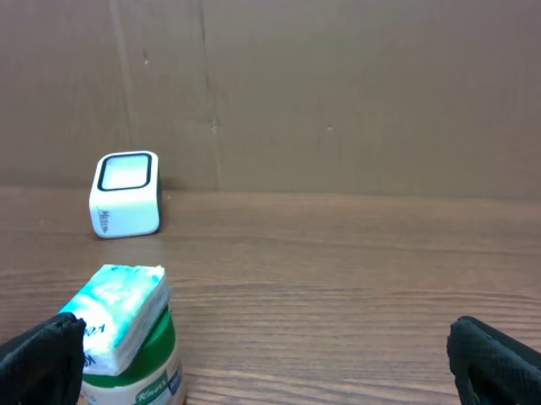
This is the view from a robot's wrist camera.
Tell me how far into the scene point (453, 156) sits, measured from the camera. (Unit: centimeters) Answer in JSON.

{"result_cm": 57.5}

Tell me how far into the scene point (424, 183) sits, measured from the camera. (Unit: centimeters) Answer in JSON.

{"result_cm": 60.1}

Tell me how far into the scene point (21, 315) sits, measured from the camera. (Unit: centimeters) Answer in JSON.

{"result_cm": 37.7}

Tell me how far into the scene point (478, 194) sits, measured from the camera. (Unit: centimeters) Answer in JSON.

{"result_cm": 59.6}

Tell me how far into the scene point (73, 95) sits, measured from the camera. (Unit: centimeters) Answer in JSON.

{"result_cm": 62.4}

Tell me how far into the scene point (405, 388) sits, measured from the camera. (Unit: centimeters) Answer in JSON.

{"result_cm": 28.7}

